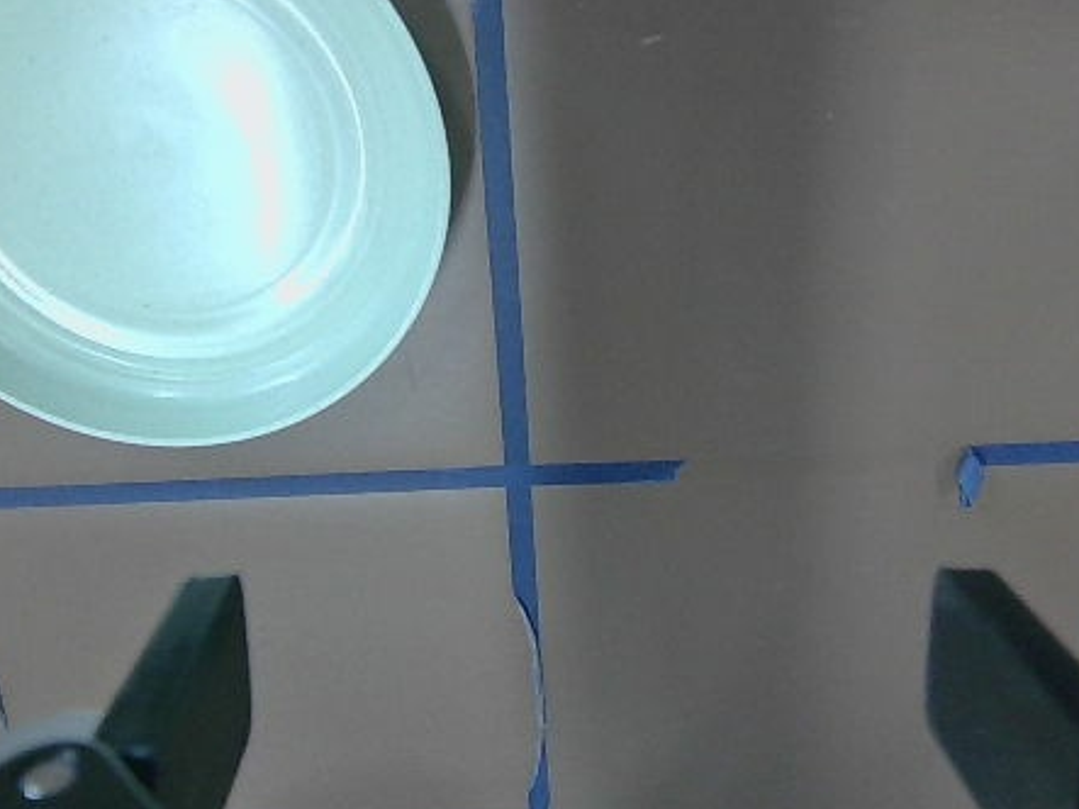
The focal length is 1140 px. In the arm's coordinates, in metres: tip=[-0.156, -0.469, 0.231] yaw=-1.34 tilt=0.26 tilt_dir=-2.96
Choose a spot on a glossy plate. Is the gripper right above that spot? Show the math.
Glossy plate: pixel (130, 140)
Spot straight below the gripper: (562, 121)
Error right in the image ≈ -0.138 m
Error up in the image ≈ -0.002 m
Image right, in the arm's axes = (cos(yaw), sin(yaw)) = (cos(-1.34), sin(-1.34)) = (0.229, -0.973)
Image up, in the arm's axes = (-sin(yaw), cos(yaw)) = (0.973, 0.229)
Move = error right · image right + error up · image up = -0.138 · (0.229, -0.973) + (-0.002) · (0.973, 0.229) = (-0.034, 0.134) m
New position = tip + move = (-0.156, -0.469) + (-0.034, 0.134) = (-0.190, -0.335) m
Distance to move = √((-0.034)² + 0.134²) = 0.138 m
Lined up (within 0.02 m)? 0.138 ≥ 0.02, so no
